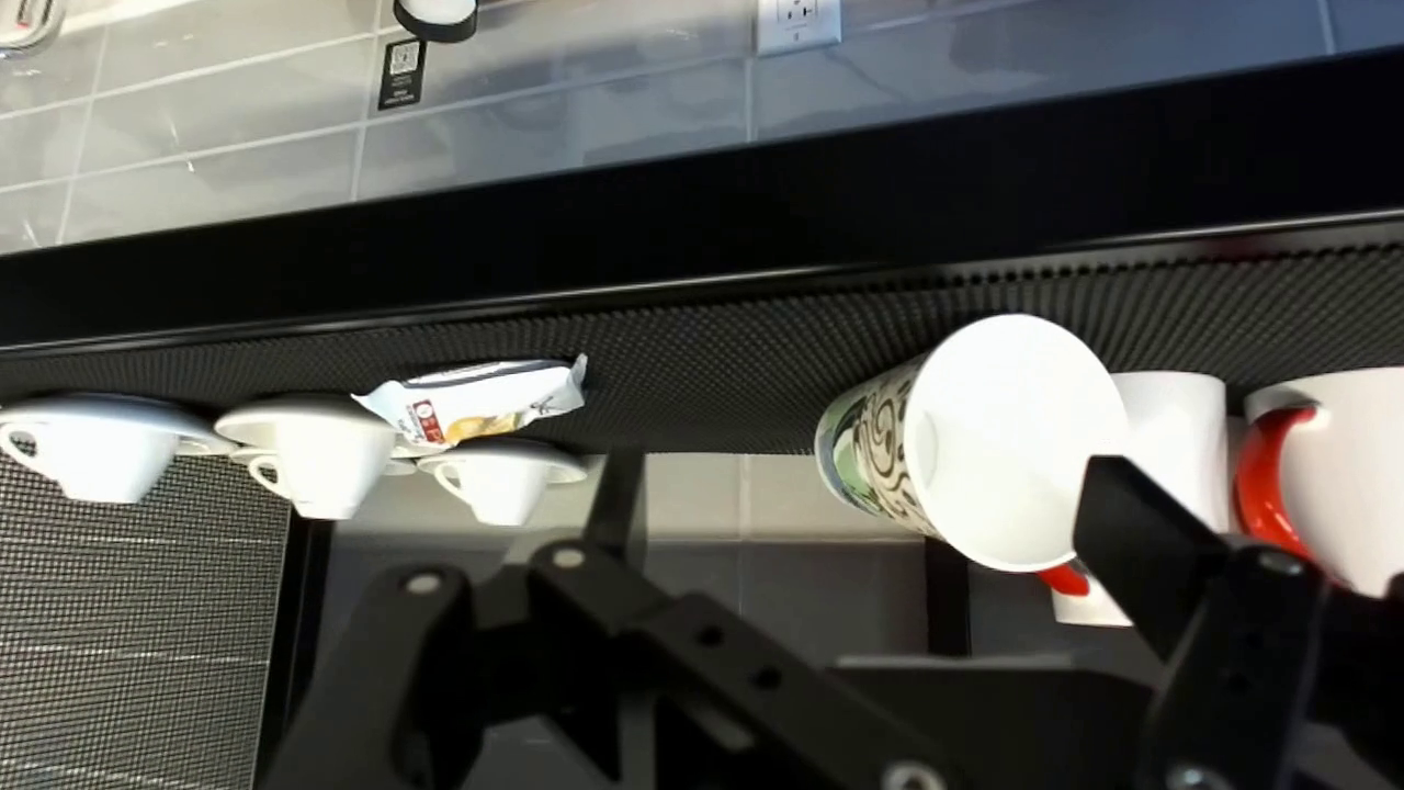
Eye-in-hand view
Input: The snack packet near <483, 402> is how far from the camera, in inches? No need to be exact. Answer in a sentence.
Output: From the viewpoint of this photo, the snack packet near <483, 402> is 14 inches away.
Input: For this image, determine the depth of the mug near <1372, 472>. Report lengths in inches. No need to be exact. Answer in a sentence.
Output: Seen from the camera, the mug near <1372, 472> lies at a depth of 13 inches.
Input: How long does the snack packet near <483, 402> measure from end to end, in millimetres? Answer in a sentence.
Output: Judging from the image, the snack packet near <483, 402> is about 87 millimetres long.
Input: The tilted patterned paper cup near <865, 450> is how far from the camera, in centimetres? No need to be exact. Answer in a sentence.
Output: Looking through the camera, the tilted patterned paper cup near <865, 450> is about 31 centimetres away.
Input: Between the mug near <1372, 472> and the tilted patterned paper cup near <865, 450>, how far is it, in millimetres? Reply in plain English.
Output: Straight-line distance, the tilted patterned paper cup near <865, 450> to the mug near <1372, 472>: 215 millimetres.
